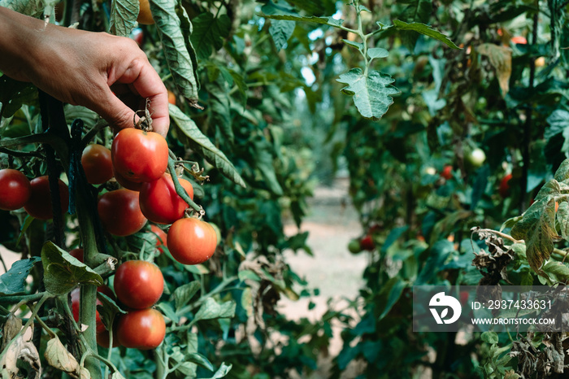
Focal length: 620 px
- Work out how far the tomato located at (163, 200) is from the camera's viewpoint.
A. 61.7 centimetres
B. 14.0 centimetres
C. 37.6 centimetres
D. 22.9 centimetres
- A
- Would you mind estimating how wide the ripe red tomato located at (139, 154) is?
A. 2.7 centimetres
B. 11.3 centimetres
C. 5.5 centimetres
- C
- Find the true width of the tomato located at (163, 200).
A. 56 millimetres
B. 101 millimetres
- A
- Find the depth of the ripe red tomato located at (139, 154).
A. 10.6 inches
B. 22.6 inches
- B
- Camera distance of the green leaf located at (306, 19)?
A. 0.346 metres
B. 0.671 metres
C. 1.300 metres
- B
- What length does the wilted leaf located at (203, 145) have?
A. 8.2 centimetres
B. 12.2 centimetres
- B
